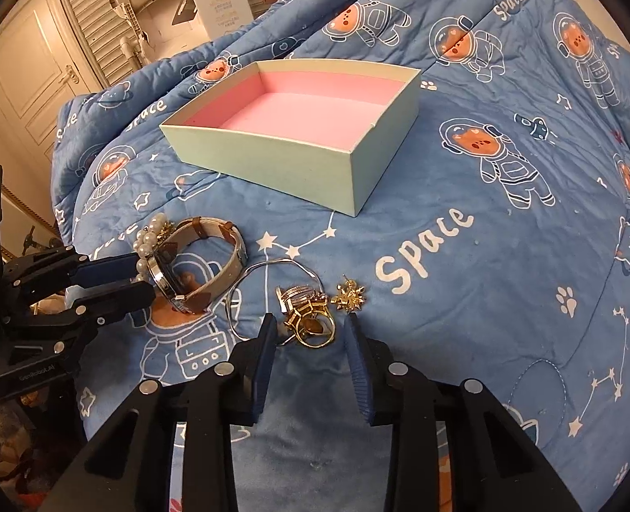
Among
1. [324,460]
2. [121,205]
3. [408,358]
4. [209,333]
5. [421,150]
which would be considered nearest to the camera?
[324,460]

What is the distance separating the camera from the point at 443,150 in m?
0.18

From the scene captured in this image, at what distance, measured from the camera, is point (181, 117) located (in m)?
0.20

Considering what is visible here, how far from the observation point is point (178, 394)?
0.06 meters

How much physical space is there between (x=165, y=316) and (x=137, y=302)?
0.077ft

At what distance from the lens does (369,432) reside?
0.09 m

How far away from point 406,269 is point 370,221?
38 mm

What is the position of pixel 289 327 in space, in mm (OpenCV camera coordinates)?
(-12, 36, 125)

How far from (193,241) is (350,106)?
19.7 centimetres

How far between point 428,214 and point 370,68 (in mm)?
158

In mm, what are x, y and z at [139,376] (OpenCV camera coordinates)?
(-104, 72, 114)

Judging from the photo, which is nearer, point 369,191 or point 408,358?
point 408,358

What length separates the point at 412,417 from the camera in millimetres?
56

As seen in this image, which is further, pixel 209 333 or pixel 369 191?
pixel 369 191

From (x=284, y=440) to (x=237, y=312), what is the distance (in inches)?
2.85

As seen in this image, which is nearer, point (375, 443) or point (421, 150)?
point (375, 443)

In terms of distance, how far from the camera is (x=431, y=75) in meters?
0.24

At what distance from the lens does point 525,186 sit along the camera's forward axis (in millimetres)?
142

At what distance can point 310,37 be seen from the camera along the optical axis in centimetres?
25.9

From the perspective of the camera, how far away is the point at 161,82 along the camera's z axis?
0.26 meters

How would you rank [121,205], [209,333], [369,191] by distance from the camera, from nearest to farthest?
1. [209,333]
2. [369,191]
3. [121,205]

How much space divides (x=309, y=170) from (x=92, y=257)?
0.21m

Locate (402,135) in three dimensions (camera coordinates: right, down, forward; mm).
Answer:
(70, -96, 181)
